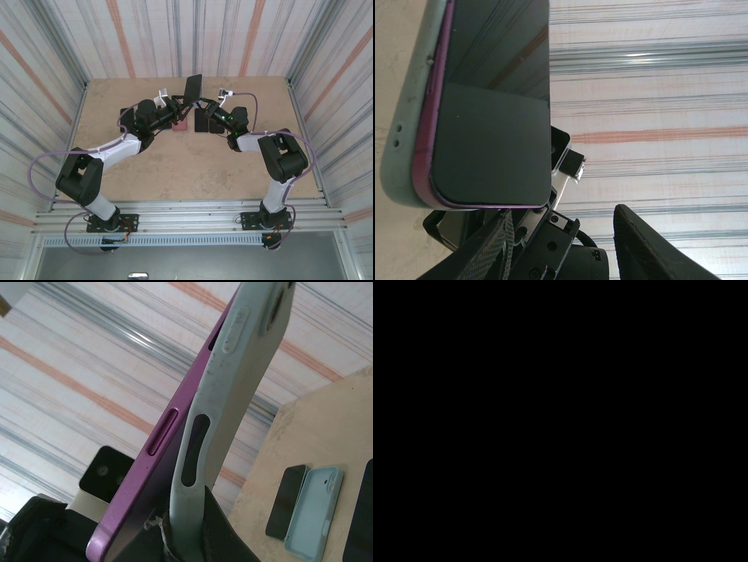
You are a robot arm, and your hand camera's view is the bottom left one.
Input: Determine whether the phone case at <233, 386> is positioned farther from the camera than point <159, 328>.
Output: no
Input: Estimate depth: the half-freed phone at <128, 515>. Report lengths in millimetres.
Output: about 90 millimetres
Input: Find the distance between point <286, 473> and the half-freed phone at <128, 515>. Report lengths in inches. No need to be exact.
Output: about 19 inches
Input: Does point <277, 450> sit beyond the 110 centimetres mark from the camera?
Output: no
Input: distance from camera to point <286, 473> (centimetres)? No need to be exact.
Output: about 49 centimetres
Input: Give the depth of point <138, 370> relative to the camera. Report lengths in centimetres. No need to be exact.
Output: about 78 centimetres
